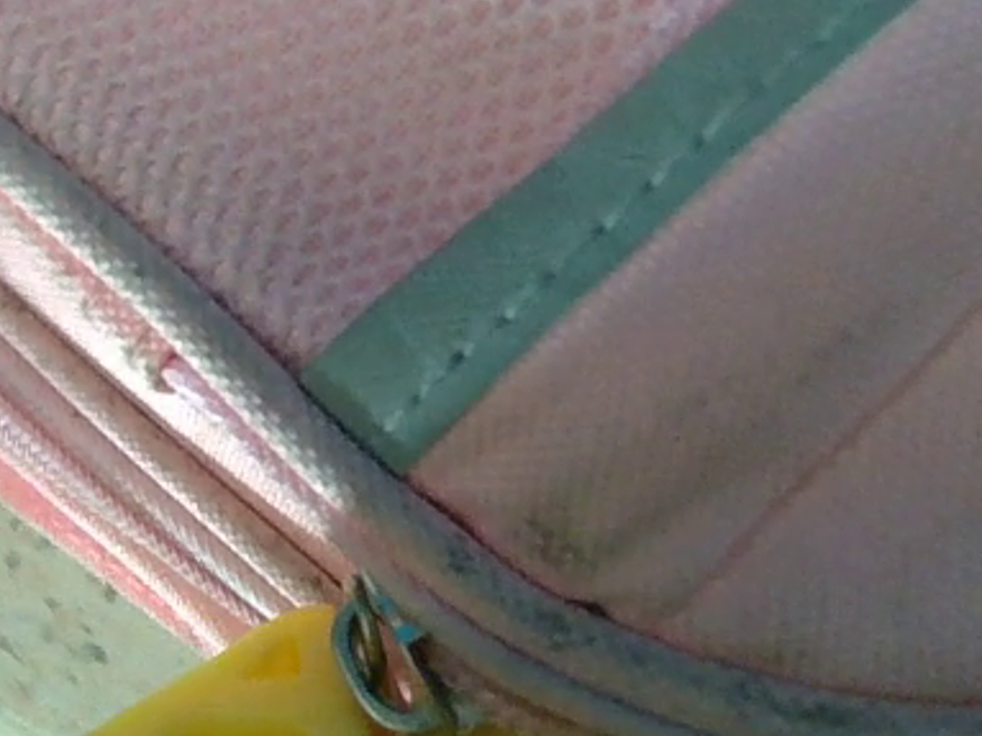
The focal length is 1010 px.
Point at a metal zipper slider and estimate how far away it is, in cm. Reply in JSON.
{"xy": [396, 688], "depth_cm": 7.1}
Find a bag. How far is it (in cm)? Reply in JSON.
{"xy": [562, 157], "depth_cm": 6.2}
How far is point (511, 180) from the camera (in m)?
0.063
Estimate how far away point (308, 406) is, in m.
0.062
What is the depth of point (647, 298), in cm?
6.2
